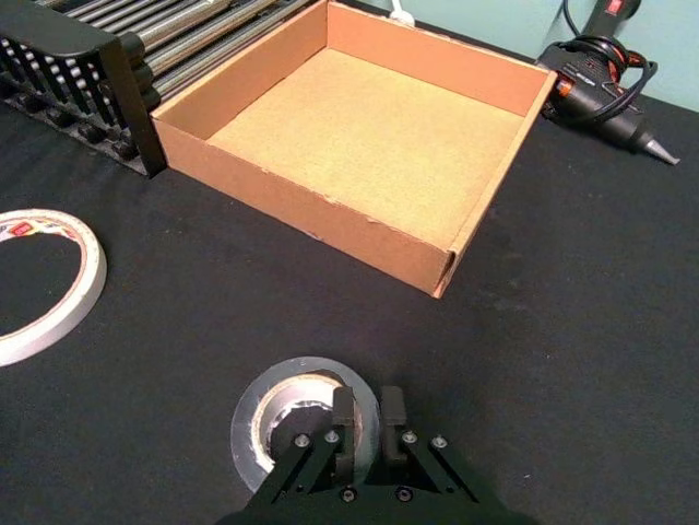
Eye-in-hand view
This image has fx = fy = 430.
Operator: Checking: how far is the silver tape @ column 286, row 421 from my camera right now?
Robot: 185 millimeters
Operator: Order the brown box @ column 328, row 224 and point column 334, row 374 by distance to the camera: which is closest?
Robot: point column 334, row 374
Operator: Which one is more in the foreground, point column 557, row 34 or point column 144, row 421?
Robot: point column 144, row 421
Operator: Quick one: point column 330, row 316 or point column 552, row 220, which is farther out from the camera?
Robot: point column 552, row 220
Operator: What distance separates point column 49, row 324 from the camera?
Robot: 202 millimeters
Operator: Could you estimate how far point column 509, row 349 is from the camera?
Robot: 218 millimeters
